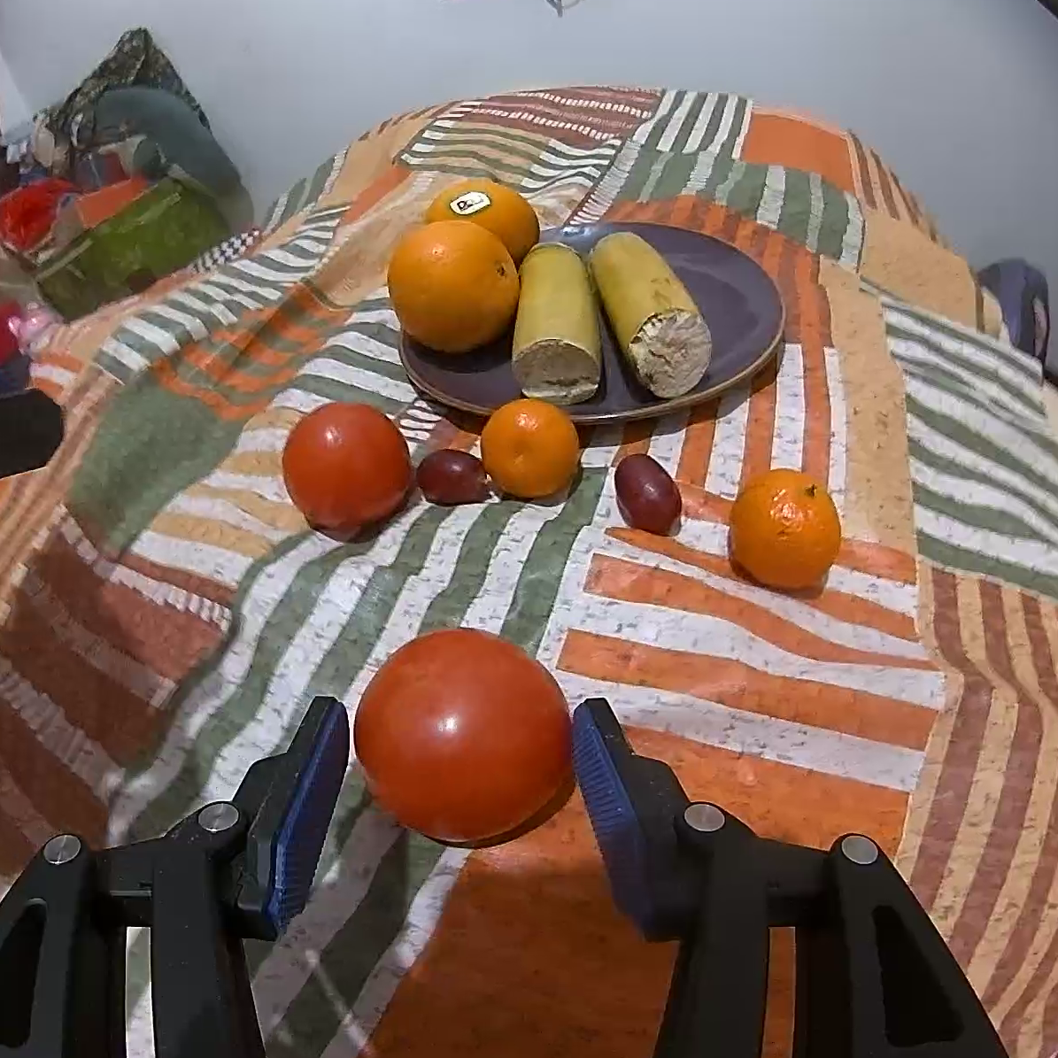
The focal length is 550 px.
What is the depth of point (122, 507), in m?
0.238
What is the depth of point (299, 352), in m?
0.292
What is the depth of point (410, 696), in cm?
10.8
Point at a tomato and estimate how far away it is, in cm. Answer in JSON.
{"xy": [346, 465], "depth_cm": 17.7}
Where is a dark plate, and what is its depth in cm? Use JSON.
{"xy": [741, 299], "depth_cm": 21.0}
